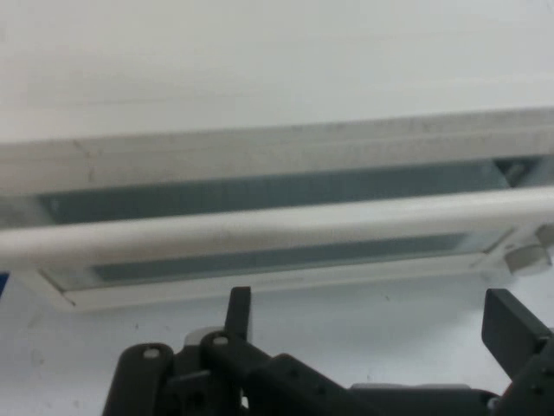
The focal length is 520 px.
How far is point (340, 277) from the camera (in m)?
0.519
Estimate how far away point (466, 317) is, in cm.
54.9
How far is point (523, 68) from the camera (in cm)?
31.0
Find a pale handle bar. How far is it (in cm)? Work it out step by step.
Pixel: (277, 228)
Edges: (275, 209), (278, 249)
Span in pixels = sqrt((278 - 275)**2 + (249 - 209)**2) = 40 px
Actual span ~ 2.3 cm
Depth = focal length * actual span / span in pixels = 520 * 2.3 / 40 = 29.9 cm
